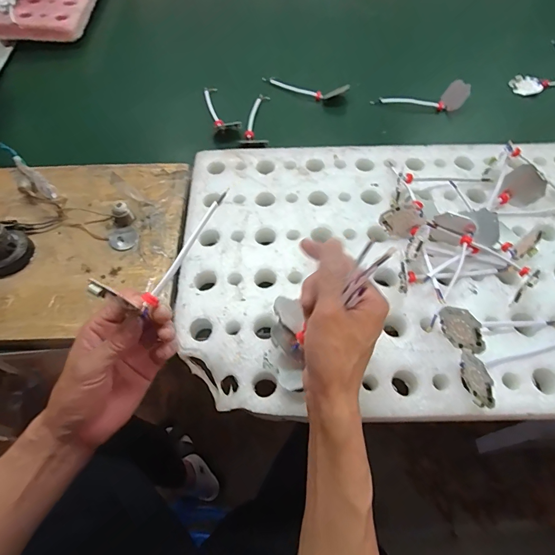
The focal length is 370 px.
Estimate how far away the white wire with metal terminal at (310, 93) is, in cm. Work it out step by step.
Edge pixels: (263, 81), (349, 88)
Physical size: about 15.9 cm
Size in the image = sqrt((349 - 263)^2 + (88 - 81)^2) = 86 px
Distance from the camera = focal length * physical size / size in the image = 370 * 15.9 / 86 = 68.4 cm
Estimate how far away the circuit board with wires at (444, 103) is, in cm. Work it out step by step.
Edge pixels: (371, 103), (465, 82)
Physical size: about 16.7 cm
Size in the image = sqrt((465 - 371)^2 + (103 - 82)^2) = 96 px
Distance from the camera = focal length * physical size / size in the image = 370 * 16.7 / 96 = 64.4 cm
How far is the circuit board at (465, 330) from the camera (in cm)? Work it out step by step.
Edge pixels: (441, 309), (483, 351)
Physical size: about 5.9 cm
Size in the image = sqrt((483 - 441)^2 + (351 - 309)^2) = 59 px
Distance from the camera = focal length * physical size / size in the image = 370 * 5.9 / 59 = 37.0 cm
